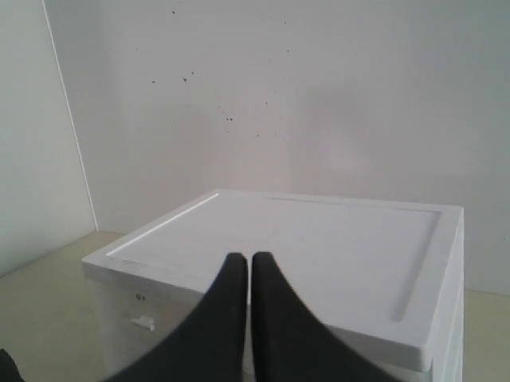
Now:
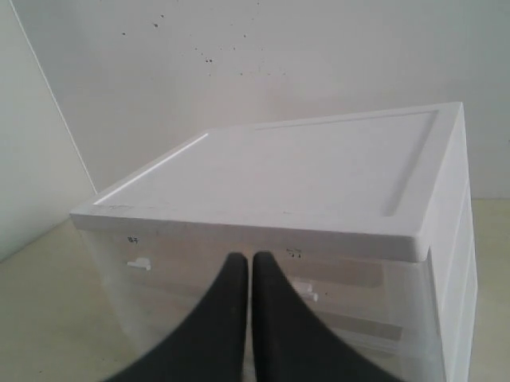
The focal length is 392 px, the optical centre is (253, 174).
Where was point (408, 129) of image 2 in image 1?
[416, 226]
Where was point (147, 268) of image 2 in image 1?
[151, 328]
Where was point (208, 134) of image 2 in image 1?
[221, 193]
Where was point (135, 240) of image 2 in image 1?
[142, 298]
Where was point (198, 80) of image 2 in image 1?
[215, 135]
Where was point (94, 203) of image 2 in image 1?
[107, 253]
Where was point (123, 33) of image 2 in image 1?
[152, 82]
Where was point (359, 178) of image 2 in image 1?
[368, 273]
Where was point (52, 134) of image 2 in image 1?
[64, 164]
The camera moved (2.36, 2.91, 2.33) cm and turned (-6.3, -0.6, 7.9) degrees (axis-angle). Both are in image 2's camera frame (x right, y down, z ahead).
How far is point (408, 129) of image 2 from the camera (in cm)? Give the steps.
Match in image 1: (416, 226)
Lens distortion: small
With the camera's turn undone = (416, 226) rotated by (6.3, 0.6, -7.9) degrees = (423, 160)
Disparity in y = 160 - 129 = 31 px
Pixels from centre = 160 - 174 = -14 px
Depth = (focal length * move down - pixels from centre * move ahead) / disparity = (392 * 2.91 - (-14) * 2.33) / 31 = (1140.72 - (-32.62)) / 31 = 1173.34 / 31 = 37.8 cm
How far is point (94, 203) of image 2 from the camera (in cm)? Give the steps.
Match in image 1: (107, 253)
Lens distortion: small
With the camera's turn undone = (107, 253) rotated by (6.3, 0.6, -7.9) degrees = (123, 227)
Disparity in x = 123 - 94 = 29 px
Pixels from centre = 123 - 253 = -130 px
Depth = (focal length * move right - pixels from centre * move ahead) / disparity = (392 * 2.36 - (-130) * 2.33) / 29 = (925.12 - (-302.9)) / 29 = 1228.02 / 29 = 42.3 cm
